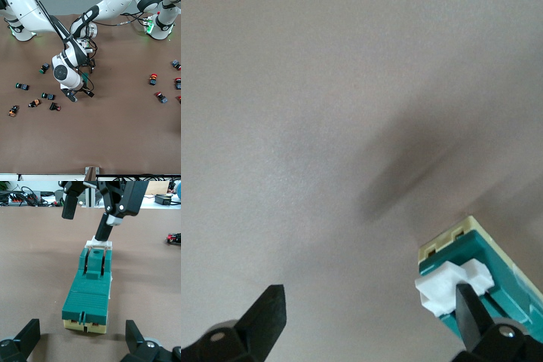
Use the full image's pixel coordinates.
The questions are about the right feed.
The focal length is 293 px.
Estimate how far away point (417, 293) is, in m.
0.216
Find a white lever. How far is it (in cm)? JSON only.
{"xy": [448, 285], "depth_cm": 14.8}
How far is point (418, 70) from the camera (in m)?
0.155
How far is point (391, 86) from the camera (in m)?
0.160
